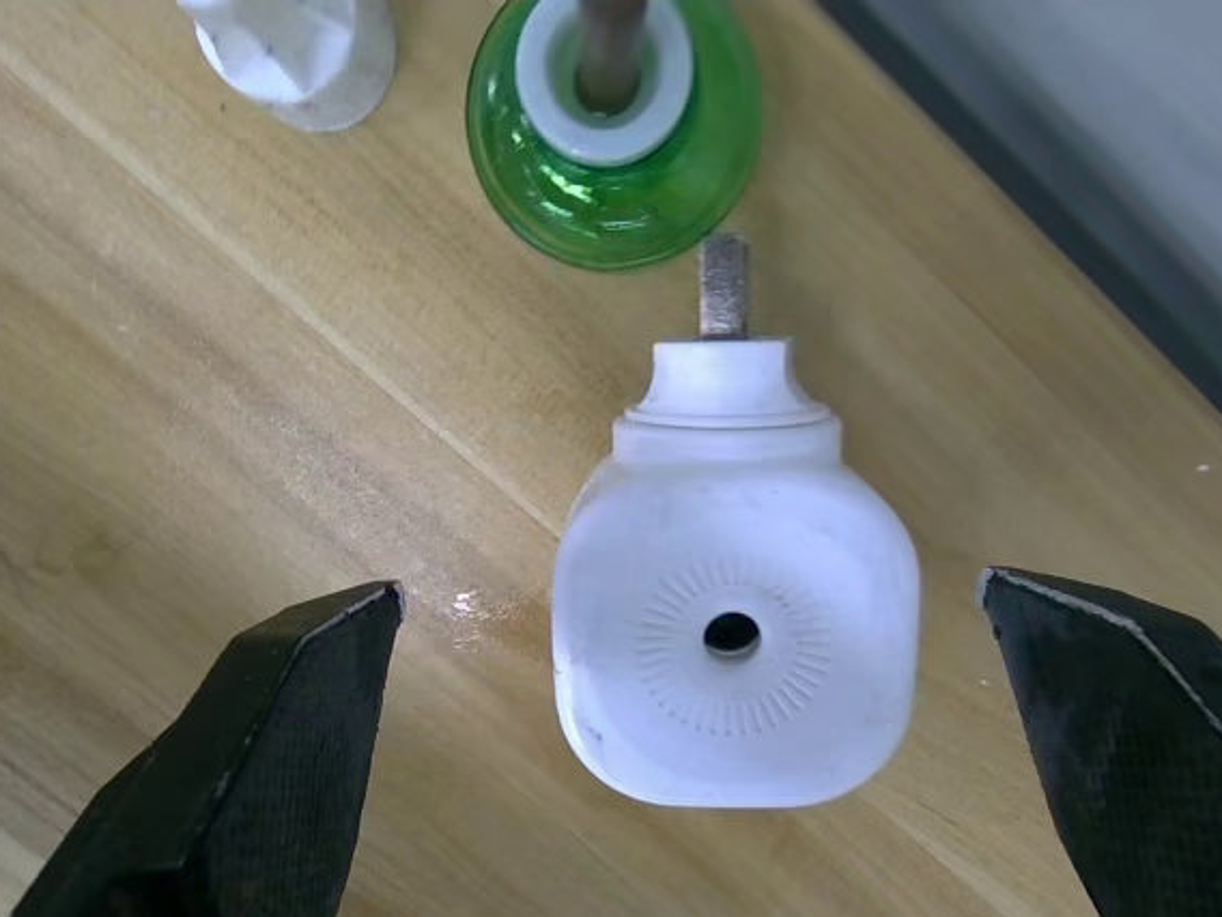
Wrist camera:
Q1. How wide is the mosquito repellent heater at (736, 638) from the gripper's point of view? Round it.
A1. 0.04 m

Q2. What is the true length of the mosquito repellent heater at (736, 638), not its size in pixels? Round it.
A2. 0.08 m

Q3. Compute the depth of the mosquito repellent heater at (736, 638) in camera coordinates. Round it.
A3. 0.11 m

